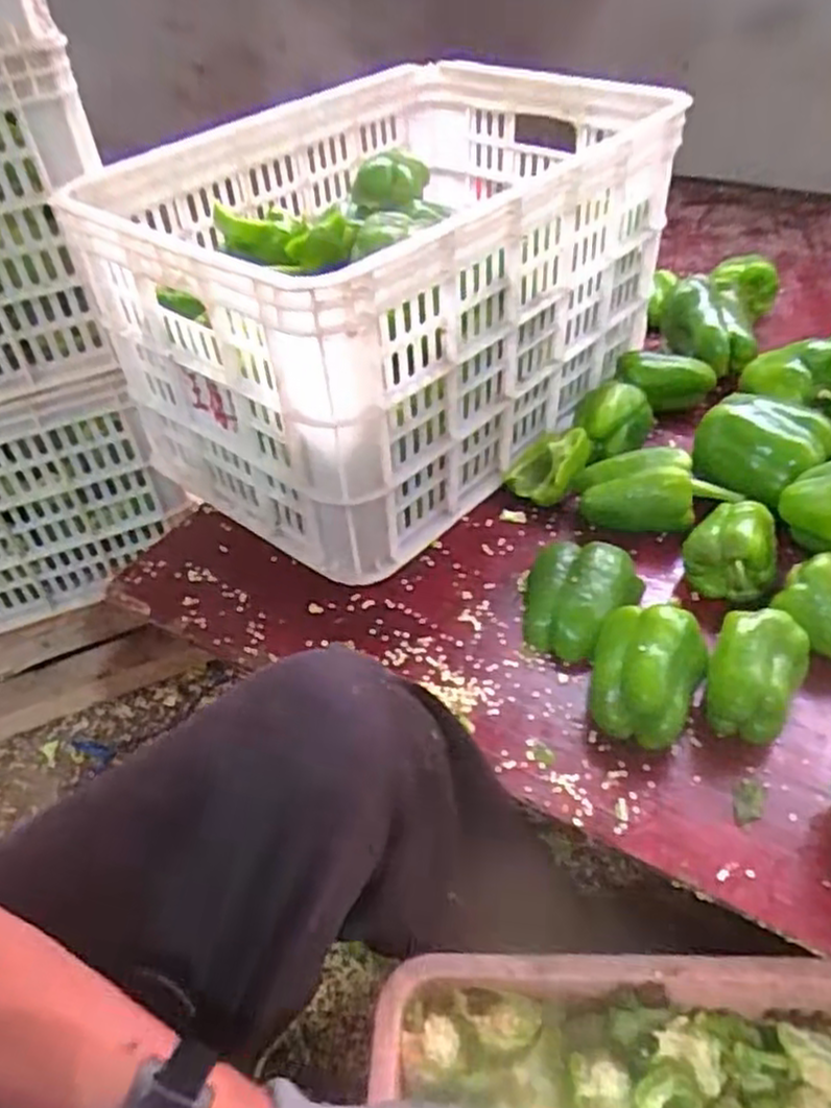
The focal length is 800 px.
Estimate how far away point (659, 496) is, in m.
0.70
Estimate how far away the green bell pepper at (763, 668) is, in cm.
57.9
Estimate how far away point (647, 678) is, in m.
0.55
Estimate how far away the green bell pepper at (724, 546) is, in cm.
67.1
